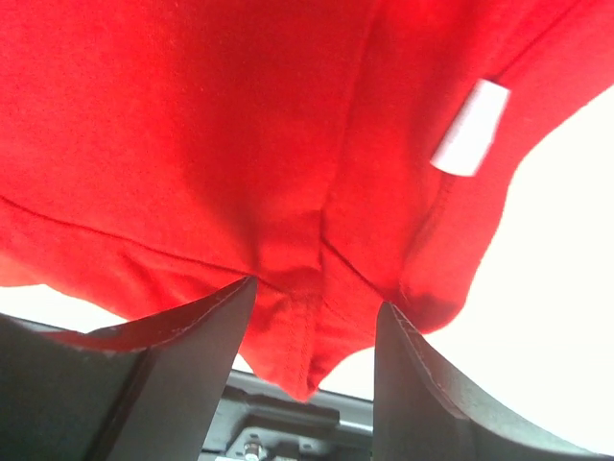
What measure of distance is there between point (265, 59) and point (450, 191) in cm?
7.1

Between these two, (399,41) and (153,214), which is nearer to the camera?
(399,41)

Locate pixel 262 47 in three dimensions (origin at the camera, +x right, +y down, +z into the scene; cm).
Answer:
(-1.3, -5.5, 10.0)

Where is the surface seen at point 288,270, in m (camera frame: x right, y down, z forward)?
(-0.009, 0.010, 0.149)

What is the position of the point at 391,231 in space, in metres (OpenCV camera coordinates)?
(0.030, -0.005, 0.134)

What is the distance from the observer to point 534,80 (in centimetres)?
10.0

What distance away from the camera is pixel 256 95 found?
0.112 meters

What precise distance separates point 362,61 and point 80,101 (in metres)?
0.088

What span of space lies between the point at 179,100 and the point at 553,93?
0.359ft

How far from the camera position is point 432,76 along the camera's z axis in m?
0.101

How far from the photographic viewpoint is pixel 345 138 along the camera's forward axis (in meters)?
0.117

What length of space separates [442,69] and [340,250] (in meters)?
0.071

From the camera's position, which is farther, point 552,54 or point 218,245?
point 218,245

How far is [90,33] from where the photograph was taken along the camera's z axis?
9.8 cm

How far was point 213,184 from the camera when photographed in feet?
0.423

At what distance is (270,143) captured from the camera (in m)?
0.121

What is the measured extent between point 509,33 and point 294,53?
0.056m

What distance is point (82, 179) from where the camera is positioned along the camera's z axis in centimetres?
13.0

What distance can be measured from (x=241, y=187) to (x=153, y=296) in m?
0.070

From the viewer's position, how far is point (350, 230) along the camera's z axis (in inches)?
5.37
